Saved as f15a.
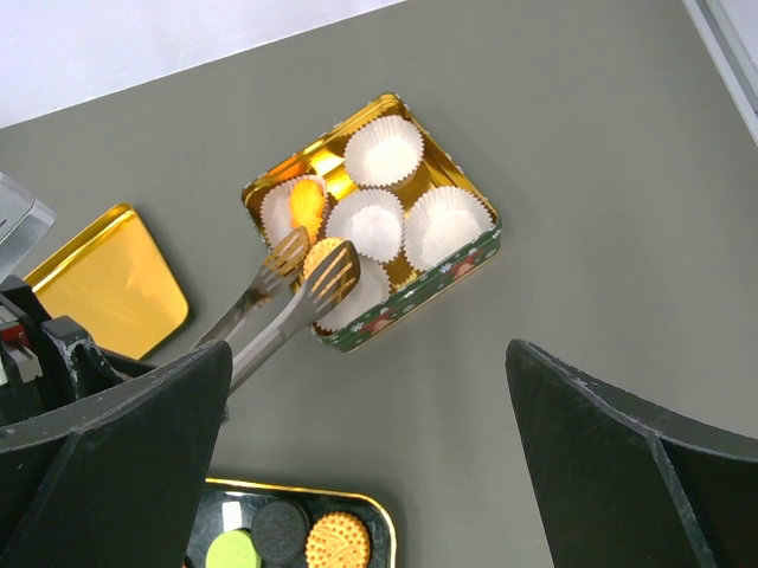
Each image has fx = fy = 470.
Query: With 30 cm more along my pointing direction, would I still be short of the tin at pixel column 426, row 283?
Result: no
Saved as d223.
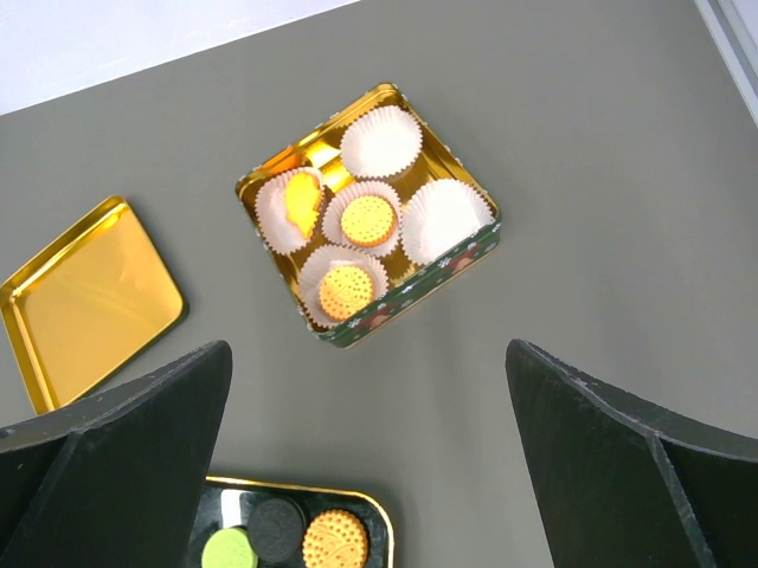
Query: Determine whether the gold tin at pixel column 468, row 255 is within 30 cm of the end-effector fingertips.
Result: yes
